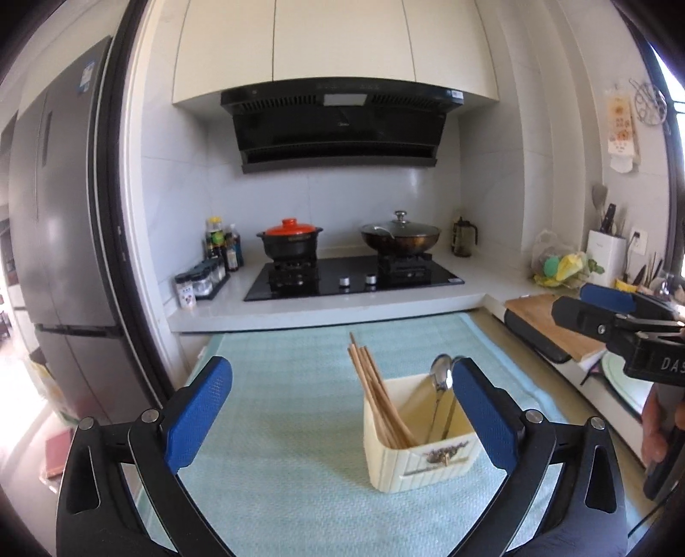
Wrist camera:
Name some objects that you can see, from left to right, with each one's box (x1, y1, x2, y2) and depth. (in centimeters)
sauce bottle: [207, 216, 230, 273]; 104.6 cm
black range hood: [221, 78, 463, 173]; 90.5 cm
sauce bottle: [226, 238, 239, 272]; 111.8 cm
black gas stove: [244, 254, 464, 301]; 95.5 cm
black pot: [256, 228, 323, 262]; 92.3 cm
wooden chopstick: [348, 345, 399, 449]; 31.7 cm
black pot: [360, 210, 441, 257]; 87.2 cm
cream utensil box: [363, 374, 482, 493]; 26.1 cm
metal spoon: [424, 354, 452, 444]; 36.3 cm
glass kettle: [452, 217, 478, 258]; 117.1 cm

